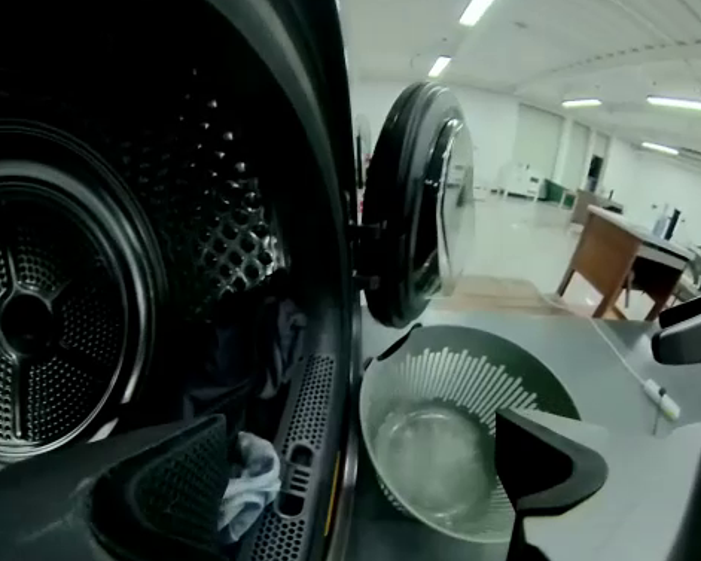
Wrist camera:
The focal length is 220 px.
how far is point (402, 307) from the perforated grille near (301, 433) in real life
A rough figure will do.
~23 cm
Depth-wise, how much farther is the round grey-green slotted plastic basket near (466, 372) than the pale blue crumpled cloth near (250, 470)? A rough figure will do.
~27 cm
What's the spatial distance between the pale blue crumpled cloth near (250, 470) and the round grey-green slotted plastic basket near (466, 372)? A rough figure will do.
~44 cm
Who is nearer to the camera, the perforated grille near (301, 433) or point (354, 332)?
The perforated grille near (301, 433)
